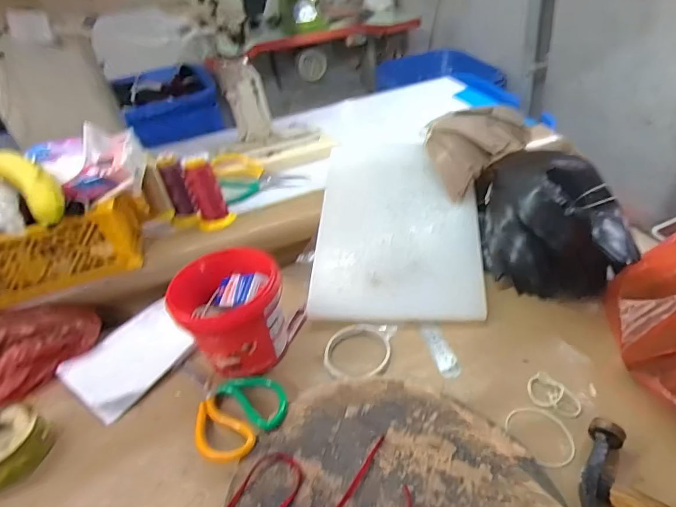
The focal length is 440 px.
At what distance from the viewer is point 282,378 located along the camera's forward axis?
57.7 centimetres

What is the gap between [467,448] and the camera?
0.450 meters

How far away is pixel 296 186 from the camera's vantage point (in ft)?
2.848

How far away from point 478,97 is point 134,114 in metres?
1.360

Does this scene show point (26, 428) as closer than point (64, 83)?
Yes

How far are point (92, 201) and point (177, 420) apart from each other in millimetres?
336

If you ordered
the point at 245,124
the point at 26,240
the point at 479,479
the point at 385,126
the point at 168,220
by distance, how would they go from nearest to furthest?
1. the point at 479,479
2. the point at 26,240
3. the point at 168,220
4. the point at 245,124
5. the point at 385,126

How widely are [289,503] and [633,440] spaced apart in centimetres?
36.0

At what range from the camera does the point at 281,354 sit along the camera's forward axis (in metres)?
0.603

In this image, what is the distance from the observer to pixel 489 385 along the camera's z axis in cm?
52.2

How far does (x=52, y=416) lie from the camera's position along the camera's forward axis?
0.542 metres

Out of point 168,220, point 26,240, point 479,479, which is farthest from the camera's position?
point 168,220

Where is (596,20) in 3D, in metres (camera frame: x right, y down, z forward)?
(0.910, -0.823, 1.472)

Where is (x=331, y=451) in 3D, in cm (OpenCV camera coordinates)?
(-0.6, 21.1, 47.2)

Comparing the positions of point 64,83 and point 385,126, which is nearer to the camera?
point 64,83

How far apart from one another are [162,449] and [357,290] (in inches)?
12.03

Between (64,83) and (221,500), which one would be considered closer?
(221,500)

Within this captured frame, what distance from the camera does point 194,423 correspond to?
529 mm

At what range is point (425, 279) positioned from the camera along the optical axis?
0.638 m

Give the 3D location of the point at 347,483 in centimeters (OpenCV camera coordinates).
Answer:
(1.1, 23.1, 44.4)

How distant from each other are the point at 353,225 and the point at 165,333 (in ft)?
1.077

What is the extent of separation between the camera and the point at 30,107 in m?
0.815

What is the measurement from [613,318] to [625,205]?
144.5 centimetres
